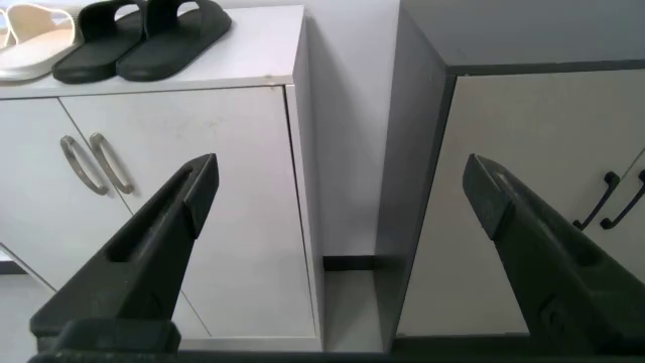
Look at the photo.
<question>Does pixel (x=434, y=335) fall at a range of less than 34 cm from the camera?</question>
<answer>No</answer>
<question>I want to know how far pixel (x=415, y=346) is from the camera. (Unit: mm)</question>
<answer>The z-distance from the camera to pixel (x=415, y=346) is 708 mm.</answer>
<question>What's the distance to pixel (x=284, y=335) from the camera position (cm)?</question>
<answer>The distance between the lens and pixel (x=284, y=335) is 74.1 cm.</answer>
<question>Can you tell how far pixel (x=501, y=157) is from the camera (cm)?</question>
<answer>Measured from the camera, pixel (x=501, y=157) is 38.7 cm away.</answer>
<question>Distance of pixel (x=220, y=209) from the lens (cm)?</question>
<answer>Pixel (x=220, y=209) has a depth from the camera of 46.8 cm.</answer>
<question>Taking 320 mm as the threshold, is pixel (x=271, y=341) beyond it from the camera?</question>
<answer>Yes</answer>
